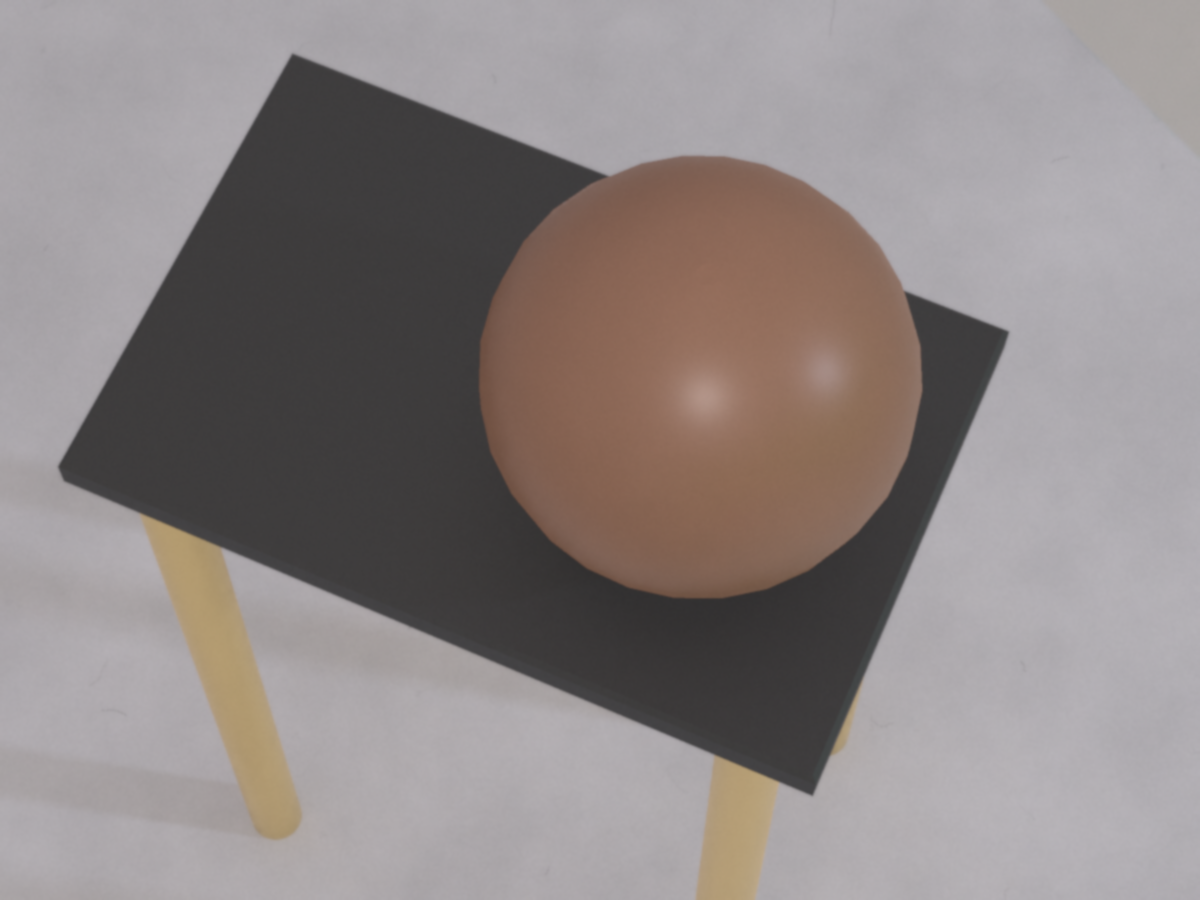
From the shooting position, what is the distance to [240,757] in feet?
1.947

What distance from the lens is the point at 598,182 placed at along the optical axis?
0.426 m

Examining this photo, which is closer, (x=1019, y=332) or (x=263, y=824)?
(x=263, y=824)

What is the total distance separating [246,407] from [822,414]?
109mm

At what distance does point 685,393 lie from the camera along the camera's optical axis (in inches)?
15.76

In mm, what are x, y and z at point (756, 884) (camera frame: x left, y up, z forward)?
(-29, -81, 533)

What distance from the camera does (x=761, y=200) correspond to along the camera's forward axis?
413 mm

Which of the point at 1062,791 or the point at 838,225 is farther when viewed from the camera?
the point at 1062,791

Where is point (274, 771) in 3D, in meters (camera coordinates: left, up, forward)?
(0.069, -0.068, 0.607)

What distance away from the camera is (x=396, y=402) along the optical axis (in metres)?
0.468

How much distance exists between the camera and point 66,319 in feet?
2.300

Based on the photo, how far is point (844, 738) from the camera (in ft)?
2.131

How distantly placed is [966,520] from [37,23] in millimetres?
269

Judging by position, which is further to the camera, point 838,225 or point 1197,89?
point 1197,89

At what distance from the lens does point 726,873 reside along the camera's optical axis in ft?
1.697

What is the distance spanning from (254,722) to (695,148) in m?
0.217
